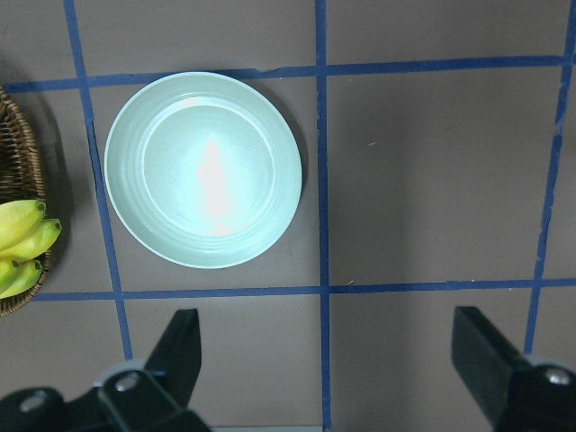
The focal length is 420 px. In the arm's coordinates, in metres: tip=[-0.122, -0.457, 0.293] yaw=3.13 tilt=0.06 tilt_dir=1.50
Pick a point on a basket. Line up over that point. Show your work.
Basket: at (21, 173)
Going straight down, the gripper lands at: (313, 178)
Gap right in the image ≈ -0.303 m
Gap up in the image ≈ 0.011 m
Image right, in the arm's axes = (cos(yaw), sin(yaw)) = (cos(3.13), sin(3.13)) = (-1.000, 0.012)
Image up, in the arm's axes = (-sin(yaw), cos(yaw)) = (-0.012, -1.000)
Move = gap right * image right + gap up * image up = -0.303 * (-1.000, 0.012) + 0.011 * (-0.012, -1.000) = (0.303, -0.015) m
New position = tip + move = (-0.122, -0.457) + (0.303, -0.015) = (0.181, -0.472) m
Length of the move = sqrt(0.303^2 + (-0.015)^2) = 0.303 m
Lined up already (within 0.02 m)? 0.303 >= 0.02, so no
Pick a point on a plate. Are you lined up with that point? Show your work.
Plate: at (202, 168)
Going straight down, the gripper lands at: (313, 178)
Gap right in the image ≈ -0.114 m
Gap up in the image ≈ 0.014 m
Image right, in the arm's axes = (cos(yaw), sin(yaw)) = (cos(3.13), sin(3.13)) = (-1.000, 0.012)
Image up, in the arm's axes = (-sin(yaw), cos(yaw)) = (-0.012, -1.000)
Move = gap right * image right + gap up * image up = -0.114 * (-1.000, 0.012) + 0.014 * (-0.012, -1.000) = (0.114, -0.015) m
New position = tip + move = (-0.122, -0.457) + (0.114, -0.015) = (-0.008, -0.472) m
Length of the move = sqrt(0.114^2 + (-0.015)^2) = 0.115 m
Lined up (within 0.02 m)? 0.115 >= 0.02, so no
